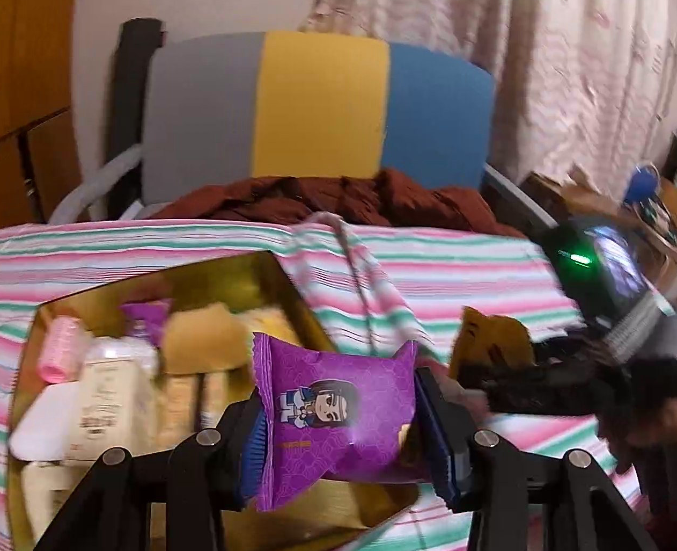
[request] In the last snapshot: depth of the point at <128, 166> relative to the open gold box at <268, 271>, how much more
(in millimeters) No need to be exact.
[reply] 453 millimeters
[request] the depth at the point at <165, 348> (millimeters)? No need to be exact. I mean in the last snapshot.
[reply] 233 millimeters
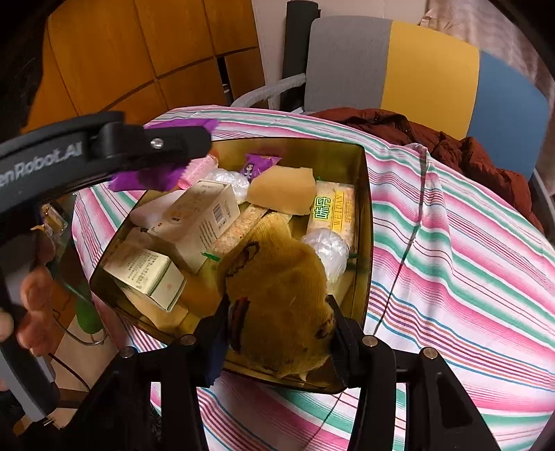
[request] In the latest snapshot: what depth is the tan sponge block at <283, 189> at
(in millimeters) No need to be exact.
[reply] 223 millimeters
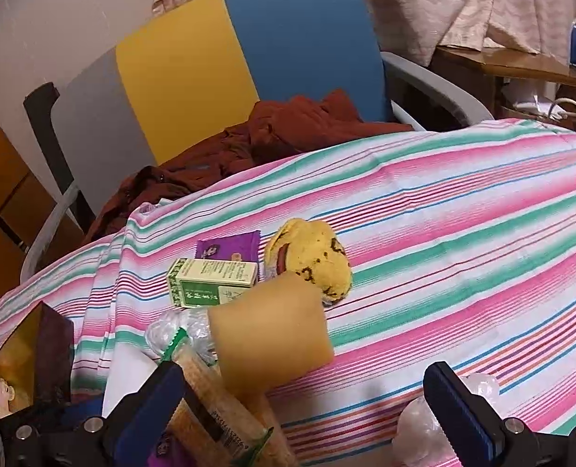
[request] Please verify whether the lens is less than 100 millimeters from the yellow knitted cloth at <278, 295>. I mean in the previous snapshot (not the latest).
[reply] Yes
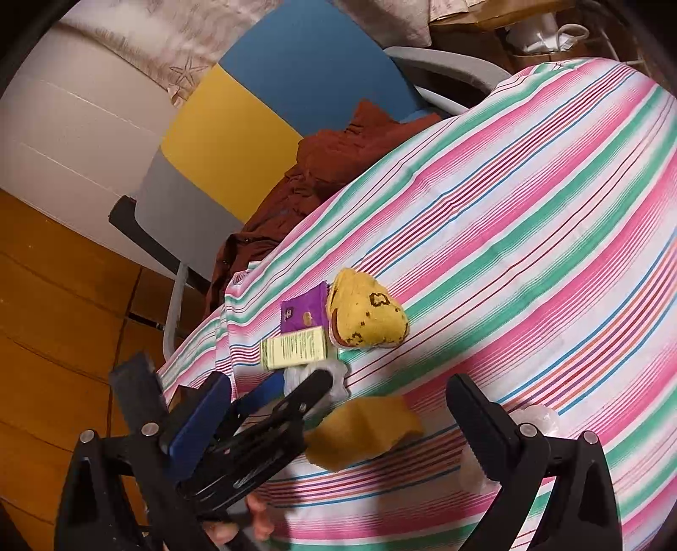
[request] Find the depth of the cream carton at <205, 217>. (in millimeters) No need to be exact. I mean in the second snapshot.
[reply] 204 millimeters
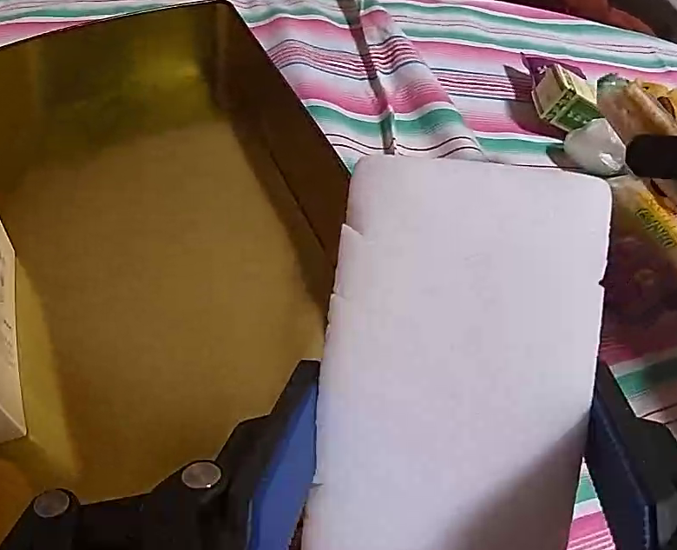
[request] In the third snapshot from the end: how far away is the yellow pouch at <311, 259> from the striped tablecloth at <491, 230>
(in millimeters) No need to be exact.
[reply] 173 millimeters
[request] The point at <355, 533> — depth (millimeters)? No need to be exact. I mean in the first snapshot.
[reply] 174 millimeters
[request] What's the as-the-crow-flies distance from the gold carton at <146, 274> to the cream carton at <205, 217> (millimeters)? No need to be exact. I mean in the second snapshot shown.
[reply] 99 millimeters
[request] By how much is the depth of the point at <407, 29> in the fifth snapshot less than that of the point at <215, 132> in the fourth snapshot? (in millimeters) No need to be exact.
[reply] 237 millimeters
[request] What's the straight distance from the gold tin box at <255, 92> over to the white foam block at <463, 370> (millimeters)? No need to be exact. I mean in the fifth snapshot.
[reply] 219 millimeters
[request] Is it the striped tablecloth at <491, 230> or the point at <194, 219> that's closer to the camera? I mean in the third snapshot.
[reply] The striped tablecloth at <491, 230>
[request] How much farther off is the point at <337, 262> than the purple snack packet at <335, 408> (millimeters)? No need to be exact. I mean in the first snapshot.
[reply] 335 millimeters
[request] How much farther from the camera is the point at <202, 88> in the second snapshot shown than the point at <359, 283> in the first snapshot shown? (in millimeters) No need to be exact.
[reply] 487 millimeters
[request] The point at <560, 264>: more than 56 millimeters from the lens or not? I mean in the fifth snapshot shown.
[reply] Yes
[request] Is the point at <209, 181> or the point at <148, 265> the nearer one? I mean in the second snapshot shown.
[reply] The point at <148, 265>
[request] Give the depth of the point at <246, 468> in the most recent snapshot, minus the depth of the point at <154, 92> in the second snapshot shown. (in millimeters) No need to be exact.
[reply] -594 millimeters
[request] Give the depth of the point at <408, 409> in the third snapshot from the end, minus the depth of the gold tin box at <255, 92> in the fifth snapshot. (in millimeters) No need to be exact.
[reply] -147 millimeters
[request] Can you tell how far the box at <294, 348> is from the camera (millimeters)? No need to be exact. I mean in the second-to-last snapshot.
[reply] 234 millimeters
